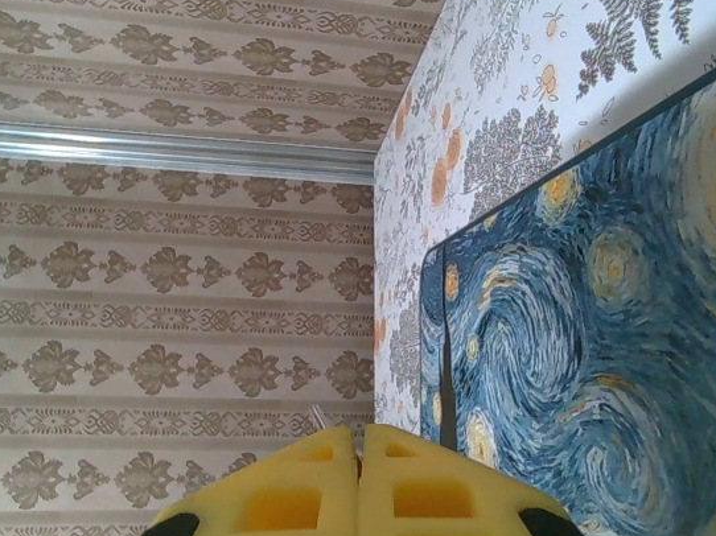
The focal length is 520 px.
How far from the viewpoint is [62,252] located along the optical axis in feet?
2.38

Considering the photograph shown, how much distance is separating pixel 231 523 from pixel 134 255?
74.6 cm

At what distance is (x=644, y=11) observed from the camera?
195 millimetres

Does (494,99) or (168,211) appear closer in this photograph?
(494,99)

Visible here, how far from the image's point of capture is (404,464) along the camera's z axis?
7.6cm

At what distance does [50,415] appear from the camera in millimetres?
674

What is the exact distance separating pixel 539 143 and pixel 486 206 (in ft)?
0.24

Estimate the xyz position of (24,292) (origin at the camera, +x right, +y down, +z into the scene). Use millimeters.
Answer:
(-462, 34, 703)

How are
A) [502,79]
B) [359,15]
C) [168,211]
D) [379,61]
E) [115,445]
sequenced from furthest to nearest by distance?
[168,211] → [115,445] → [379,61] → [359,15] → [502,79]

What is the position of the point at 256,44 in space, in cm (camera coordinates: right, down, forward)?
(-11.2, -24.8, 56.2)

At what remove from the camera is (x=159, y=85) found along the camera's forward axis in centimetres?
63.8

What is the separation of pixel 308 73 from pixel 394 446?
0.60 metres

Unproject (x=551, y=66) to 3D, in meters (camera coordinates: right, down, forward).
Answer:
(0.100, -0.104, 0.262)

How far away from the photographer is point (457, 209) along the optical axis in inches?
15.44

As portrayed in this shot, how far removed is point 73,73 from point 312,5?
0.32m

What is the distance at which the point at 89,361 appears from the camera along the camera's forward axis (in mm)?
697

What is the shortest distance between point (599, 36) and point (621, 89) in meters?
0.03

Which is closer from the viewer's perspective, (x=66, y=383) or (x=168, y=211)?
(x=66, y=383)

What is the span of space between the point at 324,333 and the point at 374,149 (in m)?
0.29

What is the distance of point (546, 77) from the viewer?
266 millimetres

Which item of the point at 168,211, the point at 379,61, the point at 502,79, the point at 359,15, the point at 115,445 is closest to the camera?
the point at 502,79

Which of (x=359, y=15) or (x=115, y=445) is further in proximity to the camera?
(x=115, y=445)

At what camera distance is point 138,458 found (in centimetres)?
68.0
